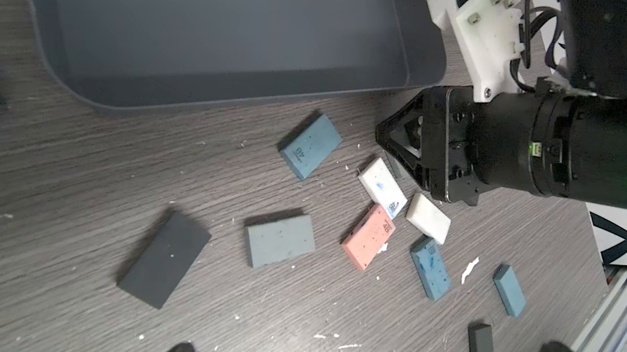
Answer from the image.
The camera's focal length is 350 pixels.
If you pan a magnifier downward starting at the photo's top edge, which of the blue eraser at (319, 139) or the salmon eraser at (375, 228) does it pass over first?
the blue eraser
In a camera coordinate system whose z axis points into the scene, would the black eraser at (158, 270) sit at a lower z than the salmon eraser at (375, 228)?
yes
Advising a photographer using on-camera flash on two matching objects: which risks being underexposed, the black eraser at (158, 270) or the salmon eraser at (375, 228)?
the salmon eraser
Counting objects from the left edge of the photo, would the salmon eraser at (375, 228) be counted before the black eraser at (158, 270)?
no
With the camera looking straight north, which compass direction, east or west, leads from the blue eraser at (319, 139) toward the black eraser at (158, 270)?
west
